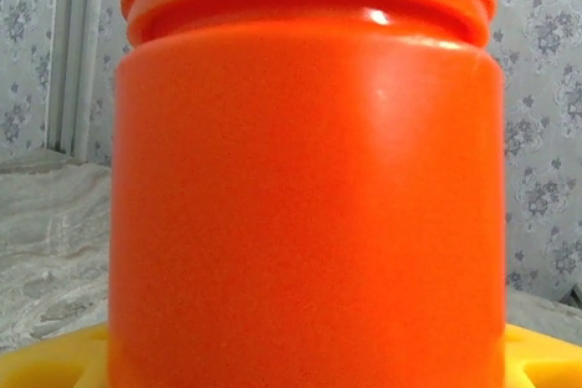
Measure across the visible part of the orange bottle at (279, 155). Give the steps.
Physical size ≈ 5.1 cm
Opposite edges: (115, 155), (501, 155)
Apparent size = 501 − 115 = 386 px
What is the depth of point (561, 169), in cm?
59.6
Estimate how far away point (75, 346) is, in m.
0.075
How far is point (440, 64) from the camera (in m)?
0.056
